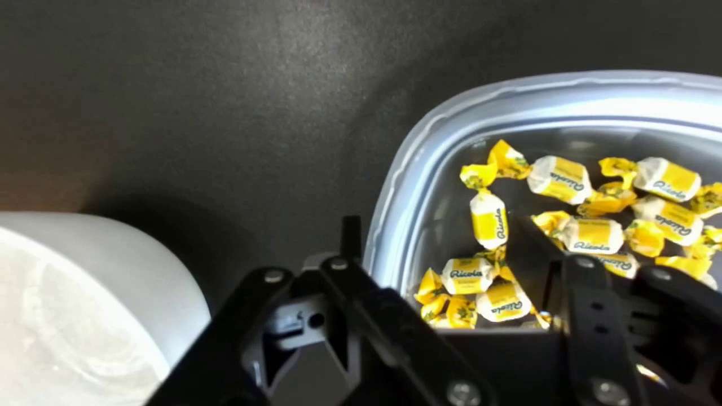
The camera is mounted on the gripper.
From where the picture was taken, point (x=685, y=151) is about 16.1 centimetres away.
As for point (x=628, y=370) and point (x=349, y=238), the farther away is point (x=349, y=238).
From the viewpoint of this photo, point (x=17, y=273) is 23.0 centimetres away.
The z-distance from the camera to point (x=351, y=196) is 20.6 centimetres.
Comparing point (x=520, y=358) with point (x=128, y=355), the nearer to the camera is point (x=520, y=358).
